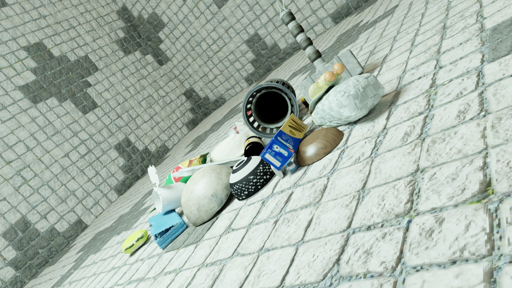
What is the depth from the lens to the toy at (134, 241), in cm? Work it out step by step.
Edges: (122, 251), (147, 230)
Actual size parallel to the image plane ≈ 10.0 cm
Size in the image = √((147 - 122)² + (251 - 230)²) = 33 px
Focal length ≈ 370 px
Depth = focal length × actual size / size in the image = 370 × 10.0 / 33 = 112.1 cm
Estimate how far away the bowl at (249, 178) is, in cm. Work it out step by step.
Edges: (231, 192), (267, 162)
Actual size parallel to the image plane ≈ 11.1 cm
Size in the image = √((267 - 231)² + (192 - 162)²) = 47 px
Depth = focal length × actual size / size in the image = 370 × 11.1 / 47 = 87.4 cm
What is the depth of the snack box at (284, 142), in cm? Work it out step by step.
Edges: (302, 121), (269, 164)
Actual size parallel to the image plane ≈ 12.4 cm
Size in the image = √((302 - 269)² + (164 - 121)²) = 54 px
Depth = focal length × actual size / size in the image = 370 × 12.4 / 54 = 85.0 cm
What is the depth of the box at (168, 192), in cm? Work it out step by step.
Edges: (149, 166), (180, 207)
Actual size parallel to the image plane ≈ 15.3 cm
Size in the image = √((180 - 149)² + (207 - 166)²) = 51 px
Depth = focal length × actual size / size in the image = 370 × 15.3 / 51 = 111.0 cm
